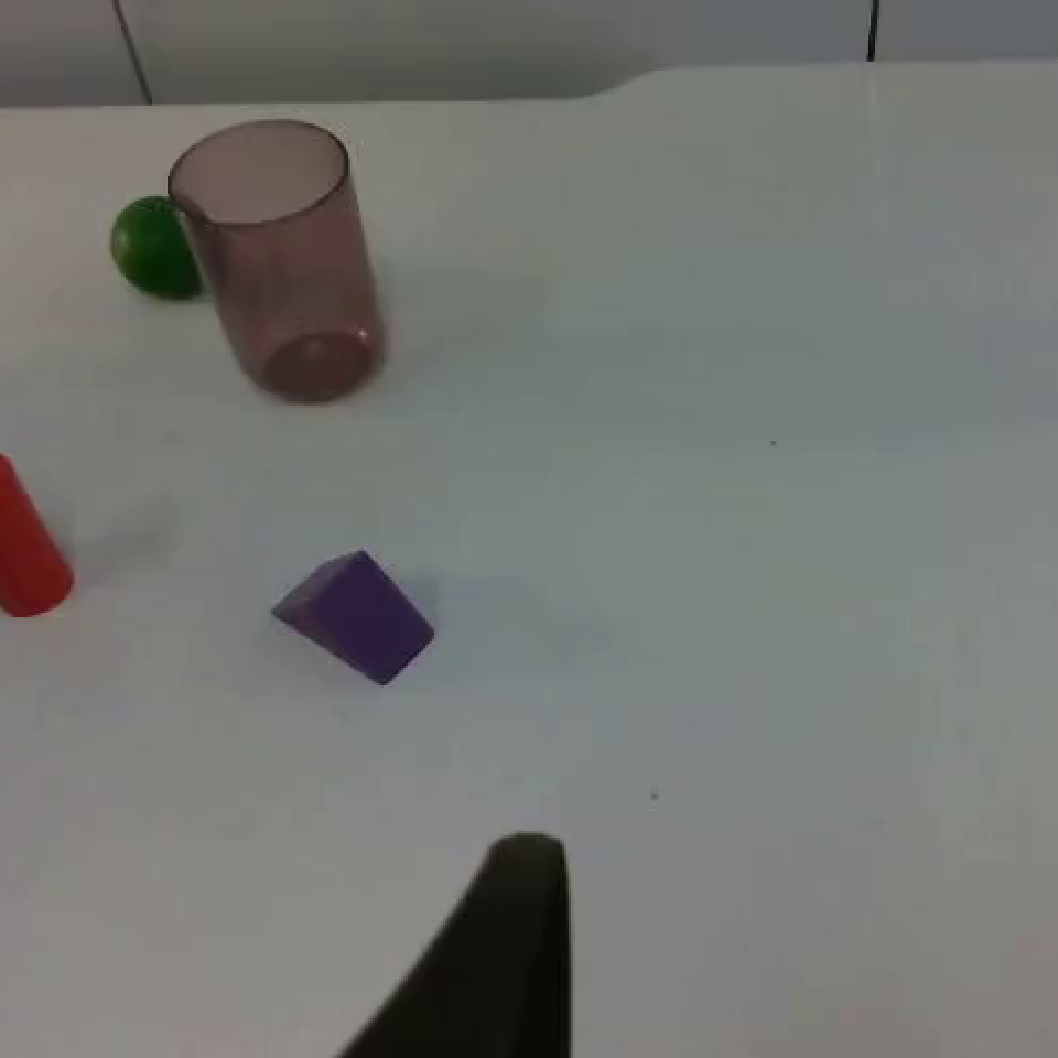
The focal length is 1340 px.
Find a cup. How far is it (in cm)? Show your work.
Location: (263, 188)
Edge pixels: (238, 123), (346, 391)
Size in the image = sqrt((346 - 238)**2 + (391 - 123)**2) = 289 px
Physical size ~ 11.1 cm
Distance = focal length * physical size / size in the image = 1340 * 11.1 / 289 = 51.5 cm
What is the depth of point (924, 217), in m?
0.634
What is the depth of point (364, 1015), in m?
0.400
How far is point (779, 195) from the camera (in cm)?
65.1
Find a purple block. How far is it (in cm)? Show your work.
Location: (347, 607)
Edge pixels: (311, 575), (403, 667)
Size in the image = sqrt((403 - 311)**2 + (667 - 575)**2) = 130 px
Physical size ~ 4.6 cm
Distance = focal length * physical size / size in the image = 1340 * 4.6 / 130 = 47.4 cm
